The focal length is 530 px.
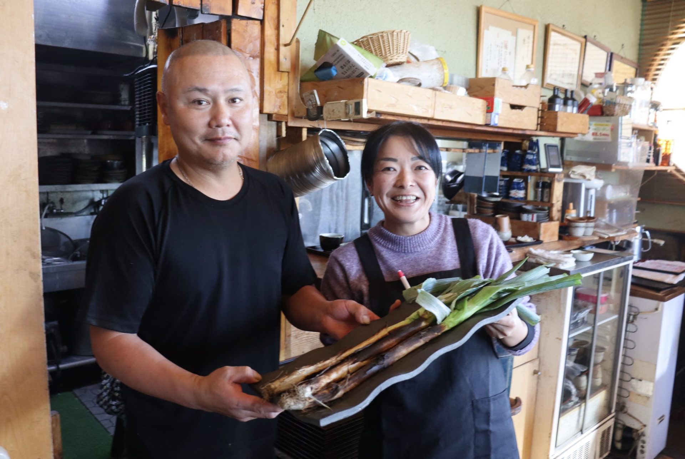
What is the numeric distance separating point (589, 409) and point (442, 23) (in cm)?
274

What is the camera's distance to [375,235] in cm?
166

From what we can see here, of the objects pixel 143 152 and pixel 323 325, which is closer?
pixel 323 325

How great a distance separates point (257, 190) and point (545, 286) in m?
0.83

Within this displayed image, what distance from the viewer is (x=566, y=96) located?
13.5 ft

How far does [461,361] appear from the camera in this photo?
4.90 feet

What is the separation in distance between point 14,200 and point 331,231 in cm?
204

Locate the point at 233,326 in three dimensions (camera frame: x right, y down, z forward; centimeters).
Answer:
(-29, 26, 138)

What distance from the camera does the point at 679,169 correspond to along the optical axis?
5695 mm

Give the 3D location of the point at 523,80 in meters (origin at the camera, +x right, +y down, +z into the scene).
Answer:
(1.36, -1.12, 3.96)

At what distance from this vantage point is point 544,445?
9.71 ft

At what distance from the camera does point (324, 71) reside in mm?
2506

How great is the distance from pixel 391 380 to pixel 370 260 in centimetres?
61

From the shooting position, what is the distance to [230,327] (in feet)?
4.52

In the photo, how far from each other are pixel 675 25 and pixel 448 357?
19.8 feet

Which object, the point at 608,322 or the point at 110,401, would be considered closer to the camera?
the point at 110,401

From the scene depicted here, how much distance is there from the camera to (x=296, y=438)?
212cm

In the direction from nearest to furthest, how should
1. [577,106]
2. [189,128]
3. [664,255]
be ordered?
[189,128], [577,106], [664,255]

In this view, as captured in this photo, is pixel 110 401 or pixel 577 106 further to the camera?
pixel 577 106

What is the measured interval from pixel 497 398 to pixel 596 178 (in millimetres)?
3728

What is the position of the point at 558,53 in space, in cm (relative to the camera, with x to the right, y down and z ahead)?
(198, -161, 481)

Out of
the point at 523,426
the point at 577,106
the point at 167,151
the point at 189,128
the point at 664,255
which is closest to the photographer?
the point at 189,128

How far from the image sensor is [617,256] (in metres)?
3.37
